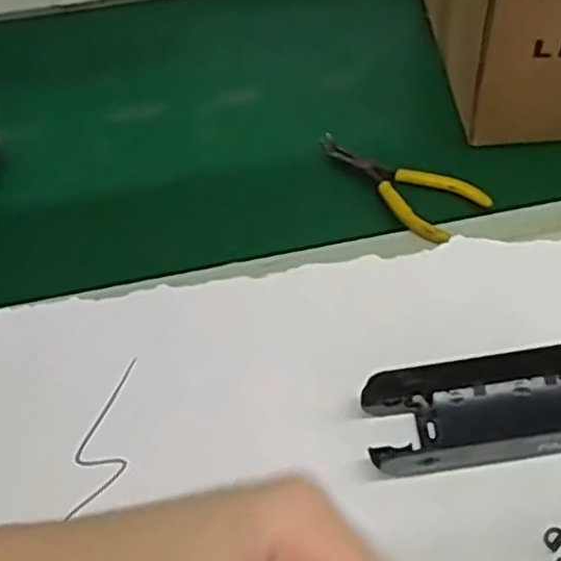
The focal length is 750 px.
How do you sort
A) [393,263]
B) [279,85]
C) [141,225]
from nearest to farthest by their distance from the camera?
[393,263] → [141,225] → [279,85]

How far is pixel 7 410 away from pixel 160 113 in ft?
0.75

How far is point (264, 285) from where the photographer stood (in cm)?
41.2

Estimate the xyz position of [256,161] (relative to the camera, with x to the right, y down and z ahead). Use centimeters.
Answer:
(-1.5, -8.0, 50.7)

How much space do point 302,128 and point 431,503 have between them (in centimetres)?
28.8

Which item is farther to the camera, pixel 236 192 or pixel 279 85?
pixel 279 85

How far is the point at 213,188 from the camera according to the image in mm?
493

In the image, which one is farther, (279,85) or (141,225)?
(279,85)

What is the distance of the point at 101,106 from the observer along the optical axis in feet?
1.73

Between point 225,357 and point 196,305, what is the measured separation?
0.04 metres

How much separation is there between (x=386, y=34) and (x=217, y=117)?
166mm

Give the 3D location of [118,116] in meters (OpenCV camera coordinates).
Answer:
(-0.109, -0.113, 0.527)

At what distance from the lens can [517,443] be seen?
33.2 cm

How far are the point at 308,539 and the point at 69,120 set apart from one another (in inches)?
16.19

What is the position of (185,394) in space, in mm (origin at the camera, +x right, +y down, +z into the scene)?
(-46, 58, 384)

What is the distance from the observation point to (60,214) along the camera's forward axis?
480 millimetres

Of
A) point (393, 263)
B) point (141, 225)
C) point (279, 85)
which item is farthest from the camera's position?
point (279, 85)

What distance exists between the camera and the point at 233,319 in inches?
15.83

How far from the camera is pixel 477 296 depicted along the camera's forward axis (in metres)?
0.40

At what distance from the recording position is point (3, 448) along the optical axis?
411 mm

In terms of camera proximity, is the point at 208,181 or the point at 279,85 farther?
the point at 279,85

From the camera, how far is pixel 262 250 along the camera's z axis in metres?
0.46
